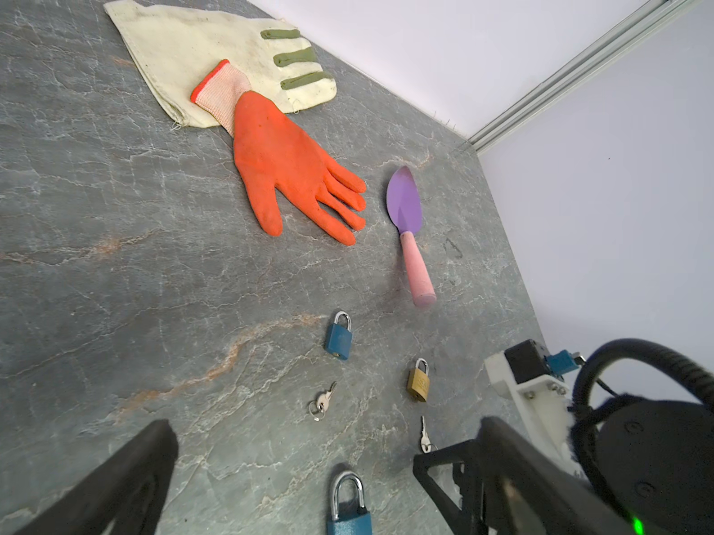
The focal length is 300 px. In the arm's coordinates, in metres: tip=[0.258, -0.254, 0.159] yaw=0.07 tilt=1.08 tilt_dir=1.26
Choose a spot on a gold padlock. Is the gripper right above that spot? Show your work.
Gold padlock: at (417, 381)
Spot straight below the gripper: (189, 442)
Offset right in the picture ~ 0.220 m
Offset up in the picture ~ 0.053 m
Picture right, in the arm's axes = (cos(yaw), sin(yaw)) = (cos(0.07), sin(0.07)) = (0.998, 0.070)
Picture up, in the arm's axes = (-sin(yaw), cos(yaw)) = (-0.070, 0.998)
Move = offset right * picture right + offset up * picture up = 0.220 * (0.998, 0.070) + 0.053 * (-0.070, 0.998) = (0.216, 0.068) m
Target = tip + move = (0.258, -0.254) + (0.216, 0.068) = (0.474, -0.186) m
Length of the move = sqrt(0.216**2 + 0.068**2) = 0.226 m
Lined up (within 0.02 m)? 0.226 >= 0.02, so no
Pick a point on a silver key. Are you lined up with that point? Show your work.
Silver key: at (426, 441)
Spot straight below the gripper: (189, 442)
Offset right in the picture ~ 0.236 m
Offset up in the picture ~ 0.001 m
Picture right, in the arm's axes = (cos(yaw), sin(yaw)) = (cos(0.07), sin(0.07)) = (0.998, 0.070)
Picture up, in the arm's axes = (-sin(yaw), cos(yaw)) = (-0.070, 0.998)
Move = offset right * picture right + offset up * picture up = 0.236 * (0.998, 0.070) + 0.001 * (-0.070, 0.998) = (0.235, 0.018) m
Target = tip + move = (0.258, -0.254) + (0.235, 0.018) = (0.493, -0.236) m
Length of the move = sqrt(0.235**2 + 0.018**2) = 0.236 m
Lined up (within 0.02 m)? 0.236 >= 0.02, so no
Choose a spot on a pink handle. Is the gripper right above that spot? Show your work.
Pink handle: at (417, 272)
Spot straight below the gripper: (189, 442)
Offset right in the picture ~ 0.221 m
Offset up in the picture ~ 0.165 m
Picture right, in the arm's axes = (cos(yaw), sin(yaw)) = (cos(0.07), sin(0.07)) = (0.998, 0.070)
Picture up, in the arm's axes = (-sin(yaw), cos(yaw)) = (-0.070, 0.998)
Move = offset right * picture right + offset up * picture up = 0.221 * (0.998, 0.070) + 0.165 * (-0.070, 0.998) = (0.209, 0.180) m
Target = tip + move = (0.258, -0.254) + (0.209, 0.180) = (0.467, -0.074) m
Length of the move = sqrt(0.209**2 + 0.180**2) = 0.276 m
Lined up (within 0.02 m)? 0.276 >= 0.02, so no
